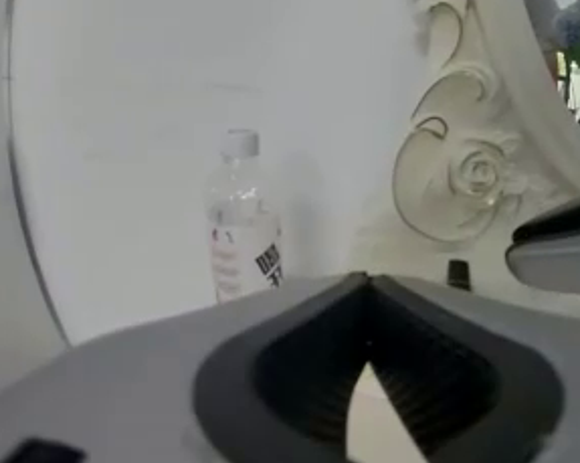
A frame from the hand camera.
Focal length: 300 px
From the camera, how far is pixel column 528, row 166 (millimetres)? Reply in plain English. That's 245 millimetres.
what depth is pixel column 532, row 178 at
(Unit: millimetres) Reply in plain English. Close to 250 millimetres.
what is distance of pixel column 403, row 223 to the camera
(Unit: millimetres) Reply in plain English. About 302 millimetres from the camera.
Depth-wise, which is further back, pixel column 435, row 257 or pixel column 496, row 102? Reply in plain English. The farther one is pixel column 435, row 257.
Which object lies further away from the lens, pixel column 247, row 110 or pixel column 190, row 259? Reply in plain English. That's pixel column 190, row 259.
